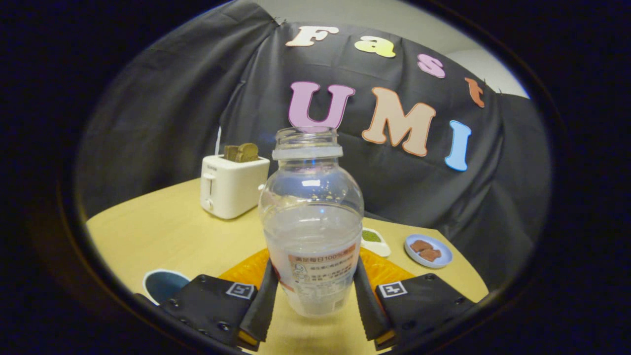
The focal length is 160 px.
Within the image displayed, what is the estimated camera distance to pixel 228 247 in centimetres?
27.5

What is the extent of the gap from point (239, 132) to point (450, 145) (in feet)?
3.66

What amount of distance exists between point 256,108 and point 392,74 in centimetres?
74.2

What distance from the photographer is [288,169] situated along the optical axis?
0.09m

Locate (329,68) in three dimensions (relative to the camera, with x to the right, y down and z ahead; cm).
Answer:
(5.1, -66.7, 60.9)

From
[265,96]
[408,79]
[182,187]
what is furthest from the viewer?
[265,96]

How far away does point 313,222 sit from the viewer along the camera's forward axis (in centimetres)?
8.2

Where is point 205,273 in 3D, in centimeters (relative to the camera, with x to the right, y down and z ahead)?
(-19.6, 17.8, 18.1)

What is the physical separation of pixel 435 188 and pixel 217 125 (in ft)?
3.93

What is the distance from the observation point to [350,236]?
87 mm

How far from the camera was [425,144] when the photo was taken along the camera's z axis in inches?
24.12

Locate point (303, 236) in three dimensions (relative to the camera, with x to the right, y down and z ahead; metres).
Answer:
(-0.009, 0.032, 0.081)

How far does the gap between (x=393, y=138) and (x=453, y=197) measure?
1.515ft

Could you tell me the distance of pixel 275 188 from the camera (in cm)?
9.0

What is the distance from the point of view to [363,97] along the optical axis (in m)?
0.62

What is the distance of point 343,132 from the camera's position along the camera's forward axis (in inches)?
26.76

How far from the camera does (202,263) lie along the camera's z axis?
20.2 cm

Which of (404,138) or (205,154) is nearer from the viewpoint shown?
(404,138)

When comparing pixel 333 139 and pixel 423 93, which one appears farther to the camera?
pixel 423 93

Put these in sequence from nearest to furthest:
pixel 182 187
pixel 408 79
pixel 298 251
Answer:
pixel 298 251
pixel 182 187
pixel 408 79

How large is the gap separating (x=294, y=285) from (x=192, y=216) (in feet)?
1.31

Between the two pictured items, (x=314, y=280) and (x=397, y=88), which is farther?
(x=397, y=88)

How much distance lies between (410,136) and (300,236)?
0.74m
